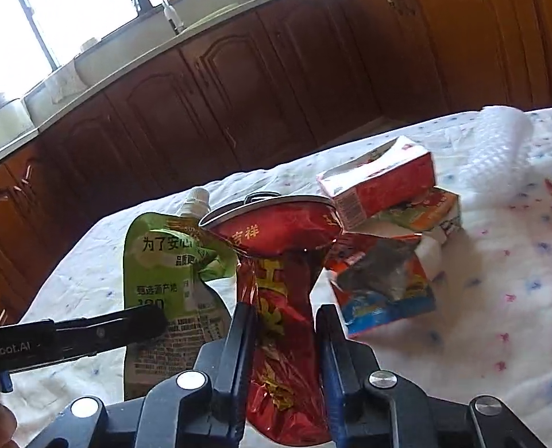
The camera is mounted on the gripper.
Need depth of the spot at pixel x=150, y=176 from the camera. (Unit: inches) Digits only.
60.1
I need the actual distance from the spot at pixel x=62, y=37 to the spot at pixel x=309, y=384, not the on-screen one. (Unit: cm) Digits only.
239.4
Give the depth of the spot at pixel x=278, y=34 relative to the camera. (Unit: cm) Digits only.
134.4
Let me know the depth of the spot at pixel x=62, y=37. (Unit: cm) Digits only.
167.6
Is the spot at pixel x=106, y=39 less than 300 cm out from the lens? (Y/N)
Y
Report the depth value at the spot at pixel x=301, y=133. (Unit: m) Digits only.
1.560
